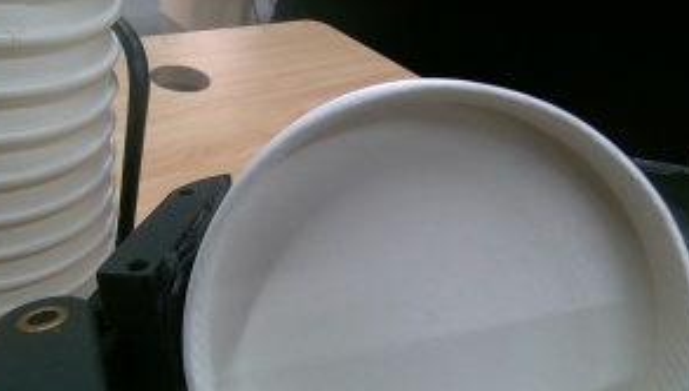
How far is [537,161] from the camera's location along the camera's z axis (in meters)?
0.069

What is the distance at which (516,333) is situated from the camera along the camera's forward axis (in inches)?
2.91

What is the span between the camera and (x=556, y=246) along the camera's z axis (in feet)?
0.239

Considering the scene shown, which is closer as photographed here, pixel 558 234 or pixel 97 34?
pixel 558 234

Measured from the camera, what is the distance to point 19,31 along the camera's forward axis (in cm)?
12.8

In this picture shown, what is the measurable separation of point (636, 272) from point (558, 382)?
0.019 m

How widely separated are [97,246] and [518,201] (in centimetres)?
17.2

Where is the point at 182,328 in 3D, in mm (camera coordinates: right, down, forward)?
(-24, 19, 74)

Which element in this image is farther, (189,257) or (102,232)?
(102,232)

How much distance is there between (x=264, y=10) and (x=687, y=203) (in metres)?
1.957

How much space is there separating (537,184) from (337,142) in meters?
0.029

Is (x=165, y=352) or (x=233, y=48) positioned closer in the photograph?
(x=165, y=352)

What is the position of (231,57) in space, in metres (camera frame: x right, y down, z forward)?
(-0.108, -0.132, 0.494)

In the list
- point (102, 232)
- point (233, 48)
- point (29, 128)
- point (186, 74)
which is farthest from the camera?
point (233, 48)

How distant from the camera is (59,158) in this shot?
0.520 feet

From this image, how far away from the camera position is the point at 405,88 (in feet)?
0.216

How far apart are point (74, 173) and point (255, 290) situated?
120mm

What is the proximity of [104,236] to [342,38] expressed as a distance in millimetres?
470

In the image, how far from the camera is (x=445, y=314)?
0.243ft

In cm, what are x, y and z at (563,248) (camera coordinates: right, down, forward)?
(3.1, 0.8, 7.3)

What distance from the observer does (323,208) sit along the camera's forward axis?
72 millimetres

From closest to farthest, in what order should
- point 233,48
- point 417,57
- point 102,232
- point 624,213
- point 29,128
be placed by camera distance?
point 624,213, point 29,128, point 102,232, point 233,48, point 417,57

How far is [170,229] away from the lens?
8.0 cm
